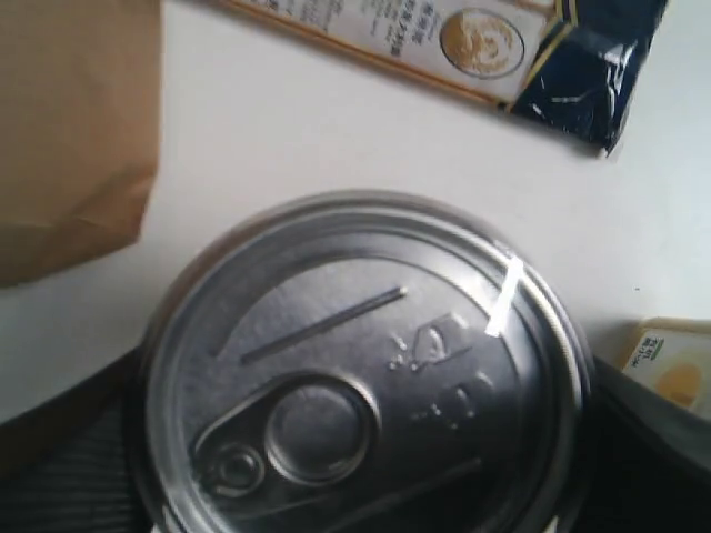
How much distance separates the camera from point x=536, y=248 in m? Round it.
0.31
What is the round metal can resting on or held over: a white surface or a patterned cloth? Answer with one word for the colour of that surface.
White
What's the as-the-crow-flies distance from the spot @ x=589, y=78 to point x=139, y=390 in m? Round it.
0.29
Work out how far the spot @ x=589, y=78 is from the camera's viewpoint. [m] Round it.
0.30
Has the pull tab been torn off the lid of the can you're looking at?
No, it's still attached.
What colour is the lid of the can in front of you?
The lid of the can is silver.
